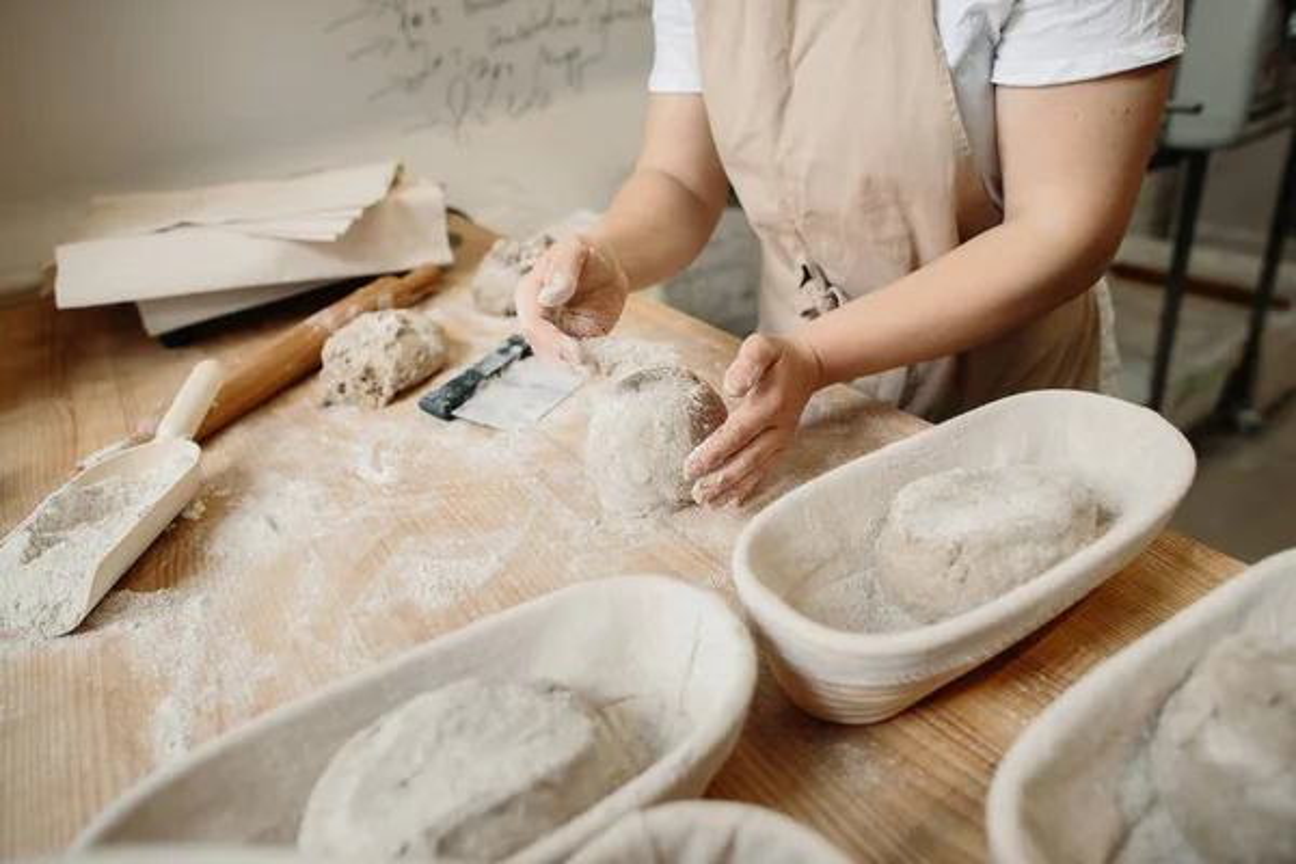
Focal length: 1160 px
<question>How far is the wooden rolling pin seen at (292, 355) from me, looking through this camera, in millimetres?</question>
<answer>roughly 946 mm</answer>
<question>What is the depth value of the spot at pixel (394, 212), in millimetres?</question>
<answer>roughly 1094 mm</answer>
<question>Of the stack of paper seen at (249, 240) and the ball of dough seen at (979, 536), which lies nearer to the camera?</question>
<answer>the ball of dough</answer>
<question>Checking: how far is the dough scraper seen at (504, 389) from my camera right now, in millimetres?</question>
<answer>roughly 890 mm</answer>
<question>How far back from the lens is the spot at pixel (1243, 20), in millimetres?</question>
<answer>roughly 1358 mm</answer>
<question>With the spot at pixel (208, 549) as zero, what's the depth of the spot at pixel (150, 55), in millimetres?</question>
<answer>roughly 414 mm</answer>
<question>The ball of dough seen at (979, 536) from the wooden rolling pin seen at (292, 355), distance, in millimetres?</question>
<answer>roughly 594 mm</answer>
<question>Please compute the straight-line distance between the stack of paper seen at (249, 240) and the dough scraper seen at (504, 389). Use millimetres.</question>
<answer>roughly 309 mm</answer>
